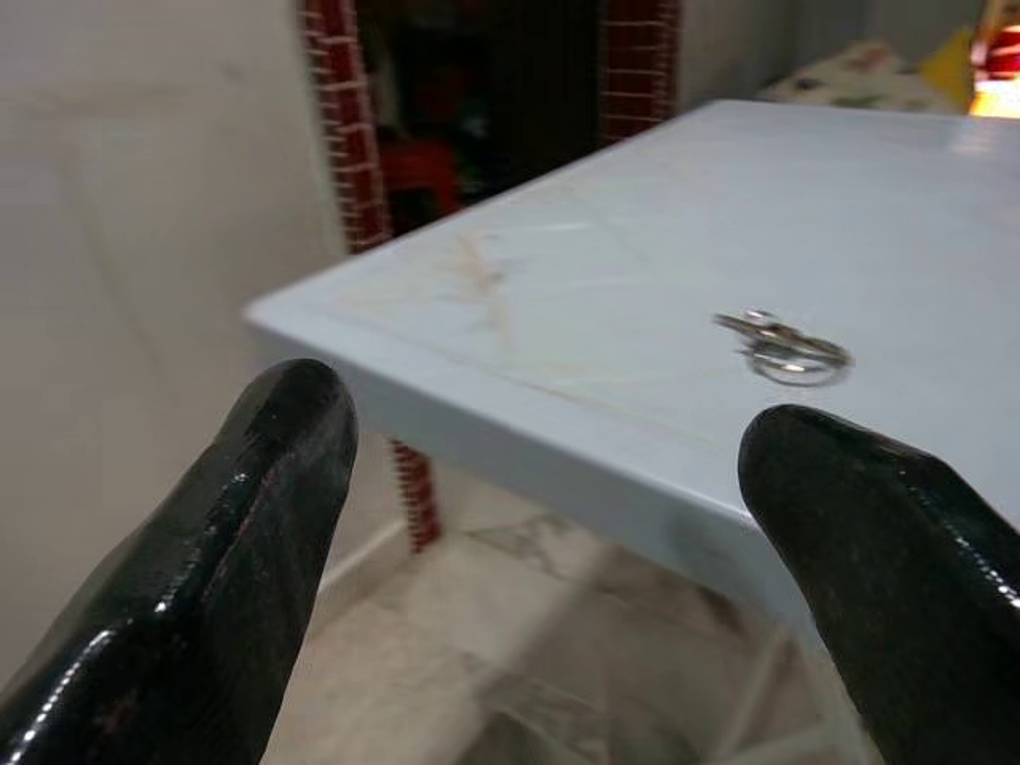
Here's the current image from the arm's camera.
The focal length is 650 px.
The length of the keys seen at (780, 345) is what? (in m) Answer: I'd guess 0.07 m.
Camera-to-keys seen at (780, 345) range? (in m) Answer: 0.32 m or so.
